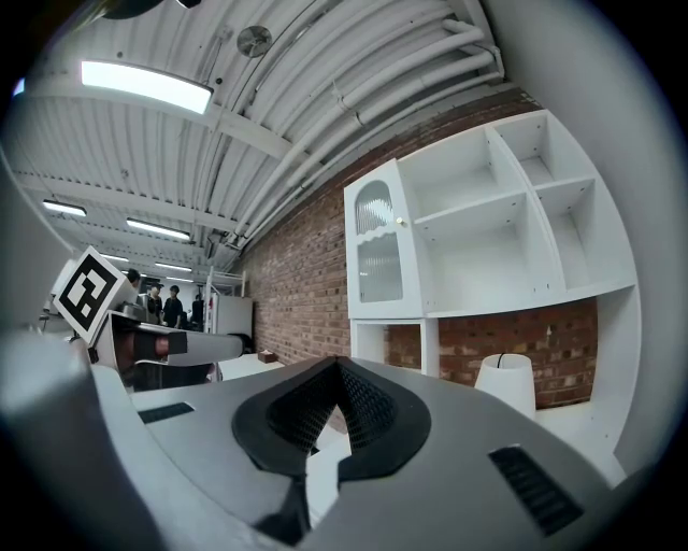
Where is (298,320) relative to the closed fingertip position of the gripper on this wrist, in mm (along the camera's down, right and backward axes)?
(357, -407, -1327)

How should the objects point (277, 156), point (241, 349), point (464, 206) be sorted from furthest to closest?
1. point (277, 156)
2. point (464, 206)
3. point (241, 349)

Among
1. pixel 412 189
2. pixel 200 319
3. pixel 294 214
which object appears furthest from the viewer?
pixel 200 319

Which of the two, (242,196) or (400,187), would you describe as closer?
(400,187)

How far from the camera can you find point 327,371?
9.4cm

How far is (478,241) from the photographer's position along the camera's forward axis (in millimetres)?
550

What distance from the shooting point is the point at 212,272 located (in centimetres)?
228.0

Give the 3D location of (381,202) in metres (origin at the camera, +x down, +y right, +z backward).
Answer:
(-0.295, 0.153, -0.618)

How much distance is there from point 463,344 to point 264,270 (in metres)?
2.30

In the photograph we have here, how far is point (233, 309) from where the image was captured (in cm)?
198.2

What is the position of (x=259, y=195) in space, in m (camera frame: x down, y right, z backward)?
(-0.875, -0.913, -1.550)

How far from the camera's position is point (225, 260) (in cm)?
363.0

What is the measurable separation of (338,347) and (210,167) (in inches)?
95.02

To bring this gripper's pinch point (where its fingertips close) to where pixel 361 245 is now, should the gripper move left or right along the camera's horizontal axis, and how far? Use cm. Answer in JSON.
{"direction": "right", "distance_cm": 8.3}

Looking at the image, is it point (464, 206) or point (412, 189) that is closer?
point (464, 206)

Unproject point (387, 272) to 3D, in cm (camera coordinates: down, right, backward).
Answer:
(-1.0, 15.7, -56.4)

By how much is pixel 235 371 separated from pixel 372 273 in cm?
148.7

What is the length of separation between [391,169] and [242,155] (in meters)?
1.78

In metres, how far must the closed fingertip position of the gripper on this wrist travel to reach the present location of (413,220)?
0.58

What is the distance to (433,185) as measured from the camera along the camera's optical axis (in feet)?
2.27

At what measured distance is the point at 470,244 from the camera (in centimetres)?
57.3

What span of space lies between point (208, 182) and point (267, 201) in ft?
2.89

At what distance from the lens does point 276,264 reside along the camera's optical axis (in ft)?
6.29

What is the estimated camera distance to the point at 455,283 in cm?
60.0

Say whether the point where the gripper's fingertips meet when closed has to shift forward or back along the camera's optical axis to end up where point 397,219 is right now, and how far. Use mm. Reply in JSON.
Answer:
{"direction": "forward", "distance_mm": 440}

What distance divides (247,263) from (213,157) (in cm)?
194.4

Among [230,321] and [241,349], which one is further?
[230,321]
